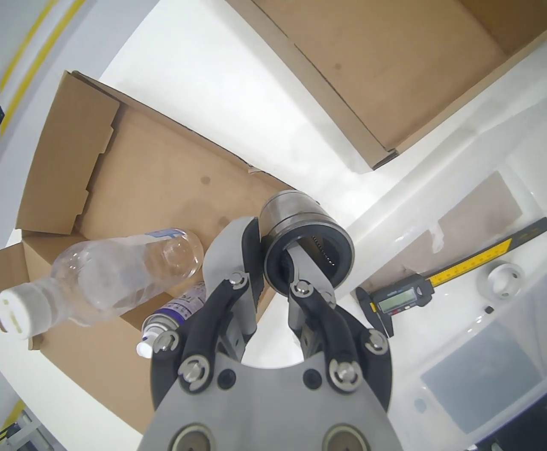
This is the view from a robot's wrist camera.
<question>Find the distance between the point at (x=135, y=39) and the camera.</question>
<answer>26 centimeters.</answer>
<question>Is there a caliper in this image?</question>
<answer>Yes.</answer>
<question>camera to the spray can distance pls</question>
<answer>19 centimeters.</answer>
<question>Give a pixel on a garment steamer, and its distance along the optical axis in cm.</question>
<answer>Can't see any garment steamer.</answer>
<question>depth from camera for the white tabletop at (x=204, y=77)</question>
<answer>25 centimeters.</answer>
